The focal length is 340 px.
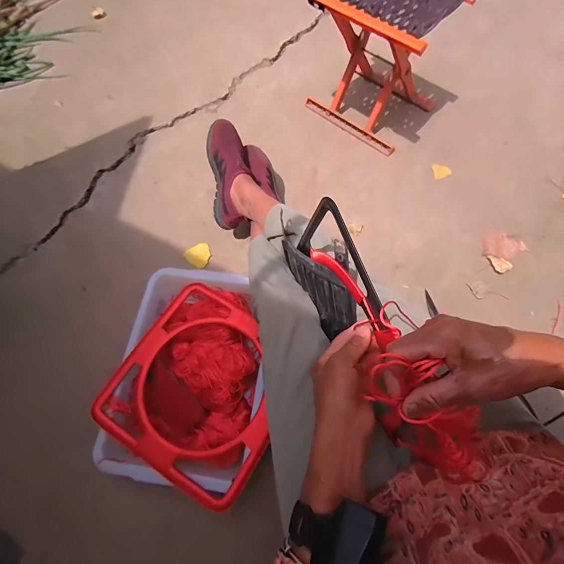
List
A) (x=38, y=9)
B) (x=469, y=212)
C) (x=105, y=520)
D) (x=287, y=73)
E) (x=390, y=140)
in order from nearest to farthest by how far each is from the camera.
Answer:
(x=105, y=520), (x=469, y=212), (x=390, y=140), (x=287, y=73), (x=38, y=9)

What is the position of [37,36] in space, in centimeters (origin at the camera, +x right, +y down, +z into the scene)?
(-90.1, -91.1, 130.1)

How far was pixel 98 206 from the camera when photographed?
992 millimetres

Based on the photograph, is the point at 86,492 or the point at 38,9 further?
the point at 38,9

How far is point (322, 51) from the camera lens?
1173 millimetres

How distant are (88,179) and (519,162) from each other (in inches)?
50.64

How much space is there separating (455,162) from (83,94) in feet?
4.064

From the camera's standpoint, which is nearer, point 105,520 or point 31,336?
point 105,520

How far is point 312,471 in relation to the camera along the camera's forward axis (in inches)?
12.09

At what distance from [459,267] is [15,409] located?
110.9cm

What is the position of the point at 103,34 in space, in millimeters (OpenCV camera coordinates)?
(-663, -931, 1298)

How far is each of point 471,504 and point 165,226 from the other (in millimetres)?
898

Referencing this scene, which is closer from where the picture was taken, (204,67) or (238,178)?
(238,178)

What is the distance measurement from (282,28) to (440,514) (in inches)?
59.00

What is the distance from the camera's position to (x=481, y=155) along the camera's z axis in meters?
0.970

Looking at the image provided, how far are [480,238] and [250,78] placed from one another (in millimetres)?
909

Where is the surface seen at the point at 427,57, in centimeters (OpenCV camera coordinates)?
(52.3, -80.7, 116.0)

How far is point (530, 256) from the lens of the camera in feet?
2.761

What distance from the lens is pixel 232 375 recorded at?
702mm

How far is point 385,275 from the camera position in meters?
0.842

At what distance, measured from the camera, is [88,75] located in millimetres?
1213

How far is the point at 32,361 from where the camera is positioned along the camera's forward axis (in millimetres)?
877

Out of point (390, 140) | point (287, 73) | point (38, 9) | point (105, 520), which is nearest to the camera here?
point (105, 520)
